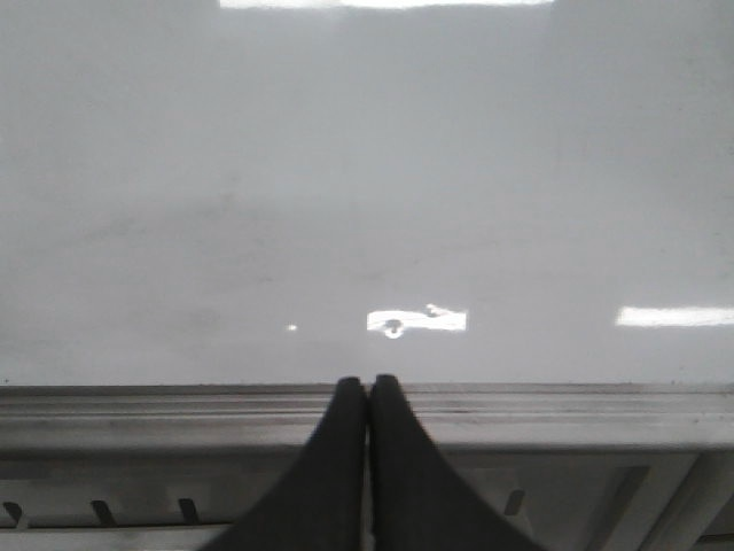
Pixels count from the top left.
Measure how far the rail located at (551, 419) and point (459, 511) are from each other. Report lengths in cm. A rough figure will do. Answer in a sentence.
The distance separating the rail located at (551, 419) and point (459, 511) is roughly 12 centimeters.
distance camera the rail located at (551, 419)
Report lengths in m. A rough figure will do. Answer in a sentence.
The rail located at (551, 419) sits 0.18 meters from the camera.
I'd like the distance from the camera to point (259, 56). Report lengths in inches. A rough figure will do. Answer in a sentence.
The z-distance from the camera to point (259, 56) is 8 inches.
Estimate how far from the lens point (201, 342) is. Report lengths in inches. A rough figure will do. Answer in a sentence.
Looking through the camera, point (201, 342) is about 8 inches away.
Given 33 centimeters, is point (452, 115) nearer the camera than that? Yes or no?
yes
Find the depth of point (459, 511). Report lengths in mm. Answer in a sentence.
Point (459, 511) has a depth from the camera of 69 millimeters.
